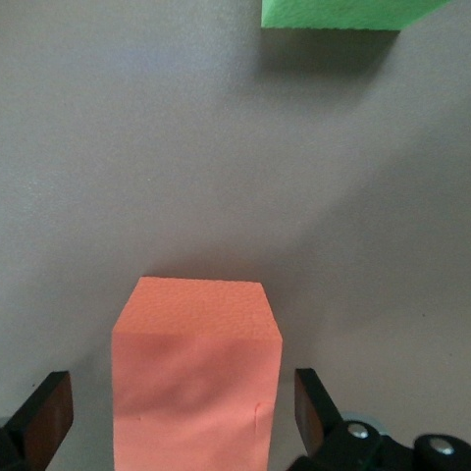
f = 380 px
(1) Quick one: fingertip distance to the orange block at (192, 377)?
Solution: Estimated at 4.5 cm.
